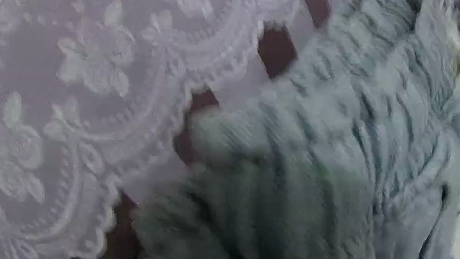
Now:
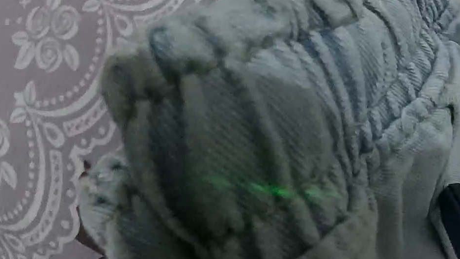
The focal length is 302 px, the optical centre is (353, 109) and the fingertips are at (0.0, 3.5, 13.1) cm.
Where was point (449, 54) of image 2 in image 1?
[446, 140]
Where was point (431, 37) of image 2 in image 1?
[435, 124]
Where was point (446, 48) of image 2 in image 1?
[445, 135]
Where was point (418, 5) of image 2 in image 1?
[429, 94]
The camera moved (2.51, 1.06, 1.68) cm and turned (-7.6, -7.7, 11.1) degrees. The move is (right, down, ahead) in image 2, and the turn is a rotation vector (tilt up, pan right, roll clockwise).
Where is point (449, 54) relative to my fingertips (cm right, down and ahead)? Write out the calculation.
In image 1: (446, 140)
Lens distortion: small
Without the rotation = (446, 140) rotated by (7.6, 7.7, -11.1) degrees = (493, 77)
Shift in x = 493 − 449 = 44 px
Pixels from centre = 493 − 353 = 140 px
Depth = (focal length × move right − pixels from centre × move ahead) / shift = (302 × 2.51 − 140 × 1.68) / 44 = (758.02 − 235.2) / 44 = 522.82 / 44 = 11.9 cm
Right of the camera ≈ 4.0 cm
Down from the camera ≈ -2.3 cm
Offset = (right, down, depth) − fingertips = (4.0, -2.3, 11.9) − (0.0, 3.5, 13.1) = (4.0, -5.8, -1.2) cm
Is that point where the fingertips would close? no
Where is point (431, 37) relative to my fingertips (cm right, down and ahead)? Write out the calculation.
In image 1: (435, 124)
Lens distortion: small
Without the rotation = (435, 124) rotated by (7.6, 7.7, -11.1) degrees = (478, 63)
Shift in x = 478 − 431 = 47 px
Pixels from centre = 478 − 353 = 125 px
Depth = (focal length × move right − pixels from centre × move ahead) / shift = (302 × 2.51 − 125 × 1.68) / 47 = (758.02 − 210) / 47 = 548.02 / 47 = 11.7 cm
Right of the camera = (x − centre x) × depth / focal length = (431 − 353) × 11.7 / 302 = 3.0 cm
Down from the camera = (y − centre y) × depth / focal length = (37 − 109) × 11.7 / 302 = -2.8 cm
Offset = (right, down, depth) − fingertips = (3.0, -2.8, 11.7) − (0.0, 3.5, 13.1) = (3.0, -6.3, -1.4) cm
Is that point where the fingertips would close? no
